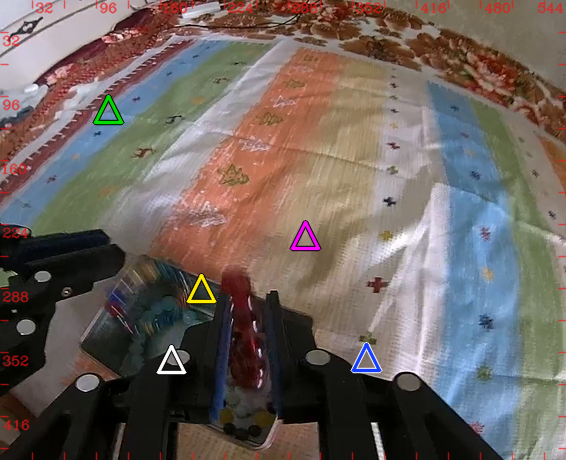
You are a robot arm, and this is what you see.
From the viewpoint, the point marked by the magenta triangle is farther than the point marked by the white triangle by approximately 23 cm.
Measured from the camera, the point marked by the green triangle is 45 cm away.
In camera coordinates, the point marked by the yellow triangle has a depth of 21 cm.
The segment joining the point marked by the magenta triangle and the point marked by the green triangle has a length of 45 cm.
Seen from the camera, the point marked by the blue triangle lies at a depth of 22 cm.
